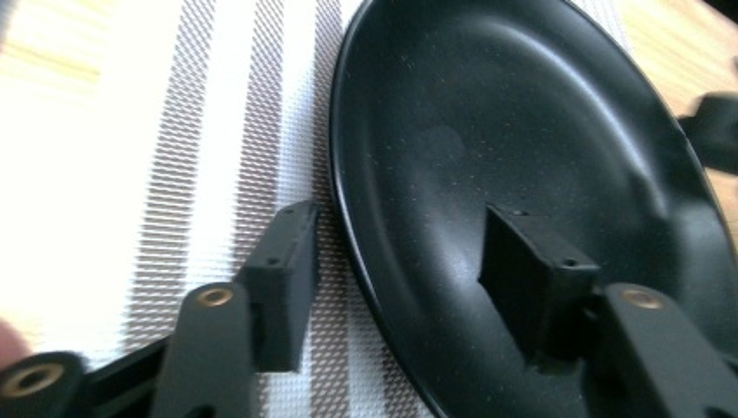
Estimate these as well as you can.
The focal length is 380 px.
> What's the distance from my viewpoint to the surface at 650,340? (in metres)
The range from the camera to the surface at 650,340 is 0.056 m.
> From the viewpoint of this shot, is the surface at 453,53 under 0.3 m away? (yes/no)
yes
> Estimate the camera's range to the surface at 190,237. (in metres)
The estimated depth of the surface at 190,237 from the camera is 0.099 m.
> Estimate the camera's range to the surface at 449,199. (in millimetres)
The surface at 449,199 is at a depth of 133 mm.
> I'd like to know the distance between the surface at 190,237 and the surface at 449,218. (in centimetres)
The surface at 449,218 lies at a distance from the surface at 190,237 of about 8.0 cm.
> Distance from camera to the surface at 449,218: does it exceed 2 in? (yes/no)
yes
